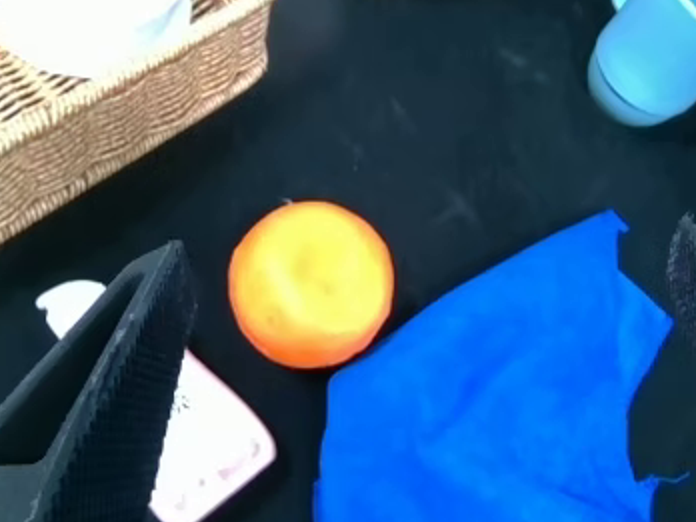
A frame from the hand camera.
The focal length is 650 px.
Can you see whether the spot at column 659, row 69 or the spot at column 631, row 501 is farther from the camera?
Looks like the spot at column 659, row 69.

i need the depth for the spot at column 215, row 27
Measure in mm. A rough figure will do.
296 millimeters.

Guess how far the spot at column 367, row 125 is from the lens. Measure in mm. A rough figure will do.
The depth is 371 millimeters.

Taking depth into account, what's the distance between the spot at column 327, row 177 and the spot at column 657, row 191 (mm)? A rough figure will do.
approx 212 millimeters

How far would I have to move to get from the spot at column 631, row 501 to the spot at column 271, row 157 in a straight line (mm)? A rough figure will do.
Estimated: 246 millimeters.

how far away is the spot at column 327, row 177 from the camera in this shot
Measure in mm. A rough figure will do.
The depth is 352 millimeters.

